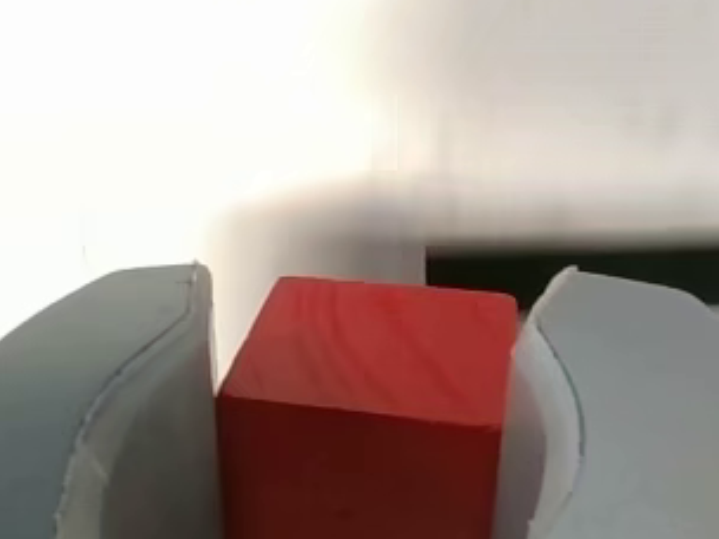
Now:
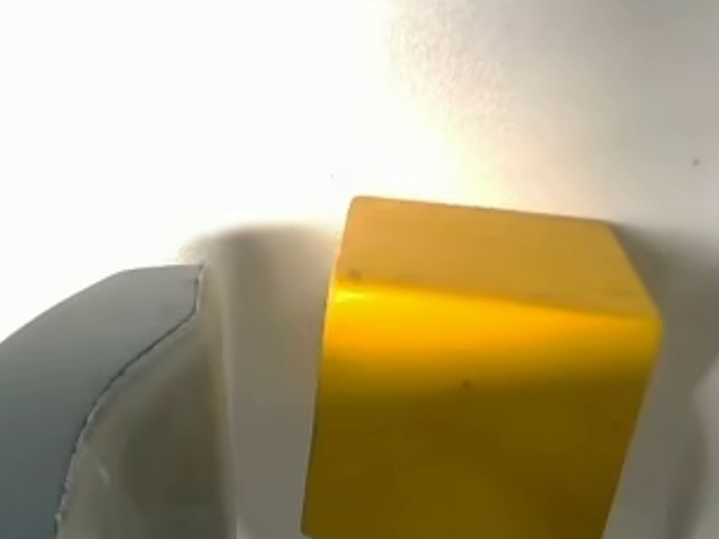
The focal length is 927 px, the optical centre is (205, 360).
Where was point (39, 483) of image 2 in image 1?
on the gripper
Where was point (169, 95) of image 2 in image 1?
out of view
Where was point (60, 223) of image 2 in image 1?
out of view
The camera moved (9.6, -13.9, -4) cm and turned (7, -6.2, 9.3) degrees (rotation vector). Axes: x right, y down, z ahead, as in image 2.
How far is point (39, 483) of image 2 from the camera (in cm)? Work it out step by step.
Match in image 1: it moves with the camera, so can't triangulate
Depth ≈ 8.4 cm
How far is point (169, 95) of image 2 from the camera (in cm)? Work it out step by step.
Match in image 1: out of view, so can't triangulate
Depth ≈ 14.9 cm
